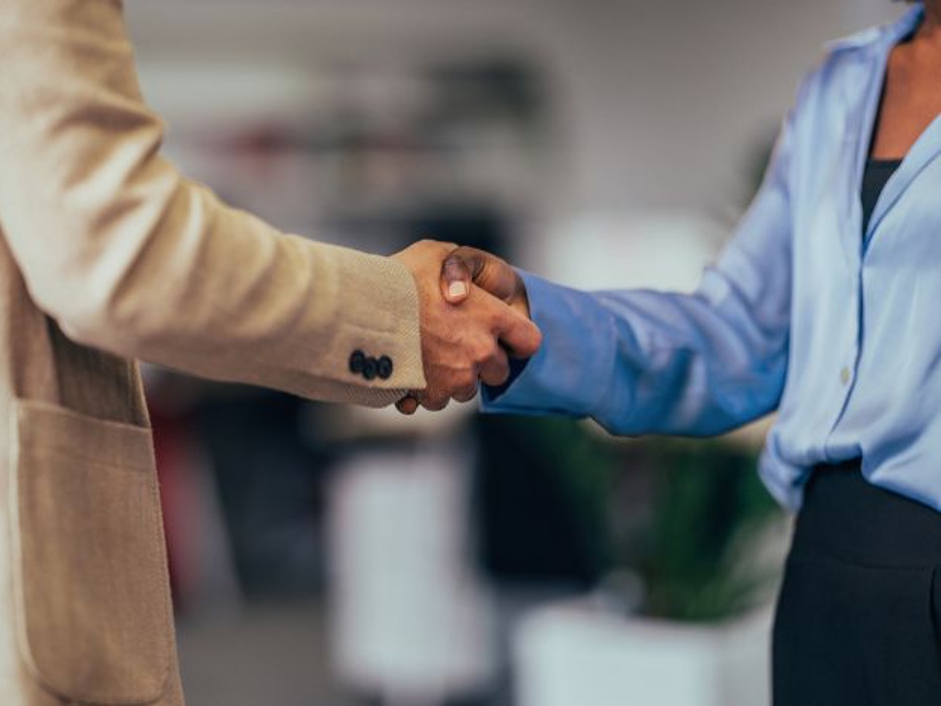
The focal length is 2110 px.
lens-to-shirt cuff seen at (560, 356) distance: 168 centimetres
